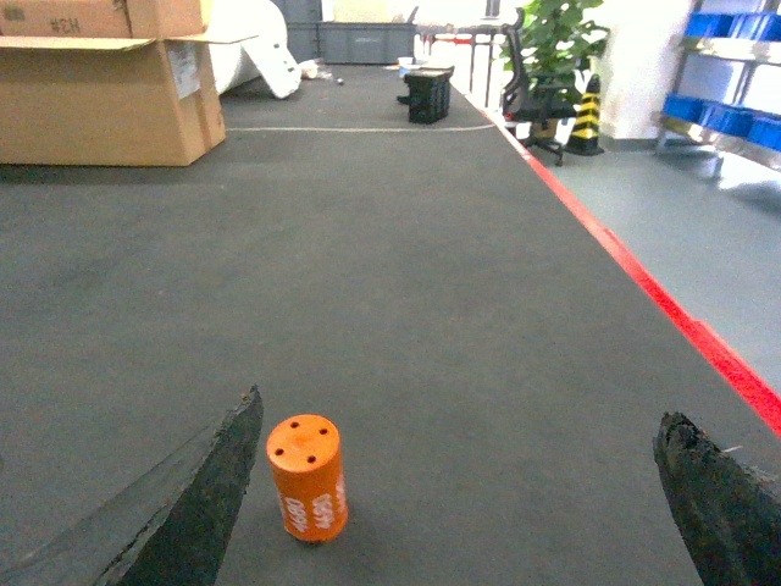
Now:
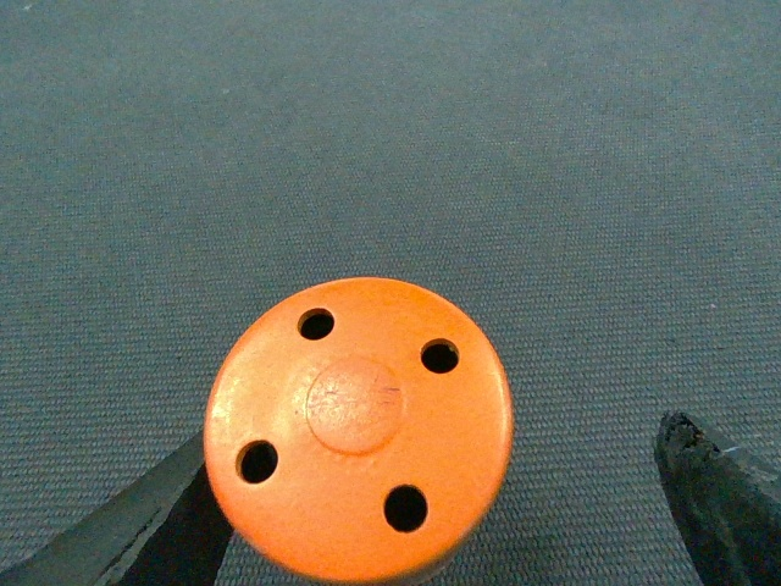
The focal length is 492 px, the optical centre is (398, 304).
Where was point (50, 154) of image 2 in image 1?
[164, 370]
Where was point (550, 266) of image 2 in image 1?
[385, 428]
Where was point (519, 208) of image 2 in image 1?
[377, 403]
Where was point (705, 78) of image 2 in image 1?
[481, 344]
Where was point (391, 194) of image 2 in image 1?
[322, 395]
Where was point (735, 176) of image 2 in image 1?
[477, 391]
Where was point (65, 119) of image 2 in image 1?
[171, 353]
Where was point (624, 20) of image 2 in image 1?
[453, 312]
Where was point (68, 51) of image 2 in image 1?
[172, 318]
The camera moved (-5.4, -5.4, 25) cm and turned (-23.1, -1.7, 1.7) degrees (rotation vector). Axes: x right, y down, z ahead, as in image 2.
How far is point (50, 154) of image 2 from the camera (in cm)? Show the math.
Same point in image 1: (164, 370)
Lens distortion: small
Corrected for the turn = (164, 370) rotated by (23.1, 1.7, -1.7) degrees = (175, 175)
Shift in x = 175 - 50 = 125 px
Pixels from centre = 175 - 398 = -223 px
Depth = (focal length * move right - pixels from centre * move ahead) / shift = (492 * (-5.4) - (-223) * 25) / 125 = (-2656.8 - (-5575)) / 125 = 2918.2 / 125 = 23.3 cm
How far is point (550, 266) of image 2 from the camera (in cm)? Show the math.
Same point in image 1: (385, 428)
Lens distortion: small
Corrected for the turn = (385, 428) rotated by (23.1, 1.7, -1.7) degrees = (401, 227)
Shift in x = 401 - 550 = -149 px
Pixels from centre = 401 - 398 = 3 px
Depth = (focal length * move right - pixels from centre * move ahead) / shift = (492 * (-5.4) - 3 * 25) / (-149) = (-2656.8 - 75) / (-149) = -2731.8 / (-149) = 18.3 cm
